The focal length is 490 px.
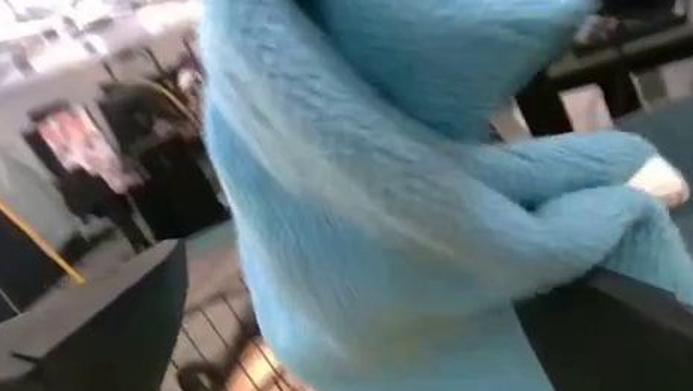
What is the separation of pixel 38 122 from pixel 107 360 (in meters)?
4.909

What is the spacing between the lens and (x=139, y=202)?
4493mm

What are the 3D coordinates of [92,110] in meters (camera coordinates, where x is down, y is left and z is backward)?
(-0.781, 2.334, -4.252)

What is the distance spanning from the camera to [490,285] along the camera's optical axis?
0.080 m

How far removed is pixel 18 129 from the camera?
13.312 feet

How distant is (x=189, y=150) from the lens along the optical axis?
4536mm

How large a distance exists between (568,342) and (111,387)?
79 mm

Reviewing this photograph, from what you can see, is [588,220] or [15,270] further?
[15,270]

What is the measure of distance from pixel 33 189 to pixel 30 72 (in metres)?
1.041

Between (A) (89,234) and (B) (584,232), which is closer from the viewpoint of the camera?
(B) (584,232)

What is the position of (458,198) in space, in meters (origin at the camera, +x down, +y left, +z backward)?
(0.000, -0.016, -0.073)

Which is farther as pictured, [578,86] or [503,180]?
[578,86]

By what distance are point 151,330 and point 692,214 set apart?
1.745ft

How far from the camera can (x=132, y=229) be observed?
4522 mm

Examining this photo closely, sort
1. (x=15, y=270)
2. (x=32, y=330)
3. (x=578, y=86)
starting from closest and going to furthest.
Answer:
1. (x=32, y=330)
2. (x=578, y=86)
3. (x=15, y=270)

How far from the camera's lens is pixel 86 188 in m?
4.347

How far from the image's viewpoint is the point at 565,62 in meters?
0.870

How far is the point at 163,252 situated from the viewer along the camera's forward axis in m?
0.092

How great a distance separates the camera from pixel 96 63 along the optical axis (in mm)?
4203

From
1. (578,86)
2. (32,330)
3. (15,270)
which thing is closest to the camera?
(32,330)

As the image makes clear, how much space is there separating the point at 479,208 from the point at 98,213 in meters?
4.948

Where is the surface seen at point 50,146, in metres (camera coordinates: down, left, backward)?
(-0.446, 2.684, -4.177)

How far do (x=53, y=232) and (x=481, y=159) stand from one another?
16.605 feet
